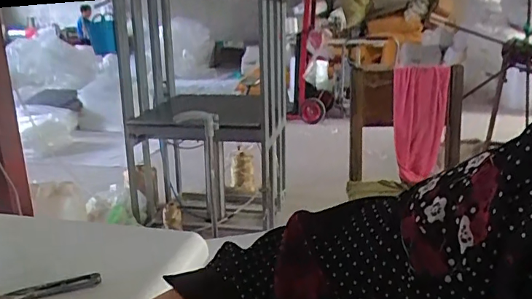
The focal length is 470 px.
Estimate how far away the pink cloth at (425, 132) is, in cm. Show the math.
Endpoints: (418, 65), (418, 181)
Actual size ≈ 37.5 cm
Apparent size = 181 - 65 = 116 px
Distance from the camera = focal length · actual size / apparent size = 470 · 37.5 / 116 = 151.9 cm
